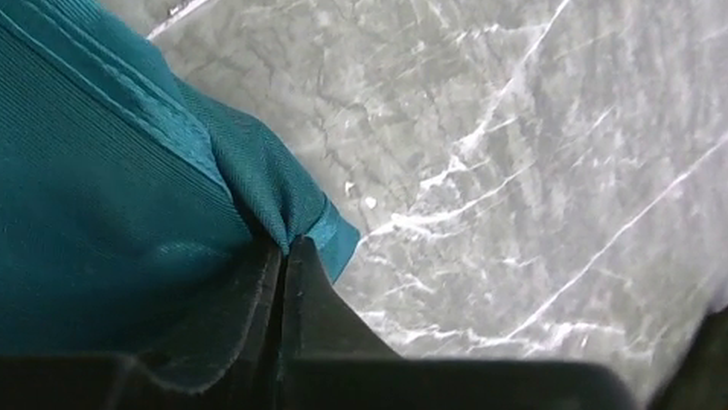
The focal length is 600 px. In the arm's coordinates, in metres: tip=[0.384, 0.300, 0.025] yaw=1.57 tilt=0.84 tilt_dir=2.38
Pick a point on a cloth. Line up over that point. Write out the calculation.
Cloth: pixel (26, 191)
Where the gripper would land: (260, 236)
Gap right in the picture ≈ -0.057 m
Gap up in the picture ≈ 0.027 m
Picture right, in the arm's axes = (cos(yaw), sin(yaw)) = (cos(1.57), sin(1.57)) = (0.001, 1.000)
Picture up, in the arm's axes = (-sin(yaw), cos(yaw)) = (-1.000, 0.001)
Move = gap right · picture right + gap up · picture up = -0.057 · (0.001, 1.000) + 0.027 · (-1.000, 0.001) = (-0.027, -0.057) m
Goal = tip + move = (0.384, 0.300) + (-0.027, -0.057) = (0.357, 0.243) m
Length of the move = √((-0.027)² + (-0.057)²) = 0.063 m
Lined up before moving (within 0.02 m)? 0.063 ≥ 0.02, so no
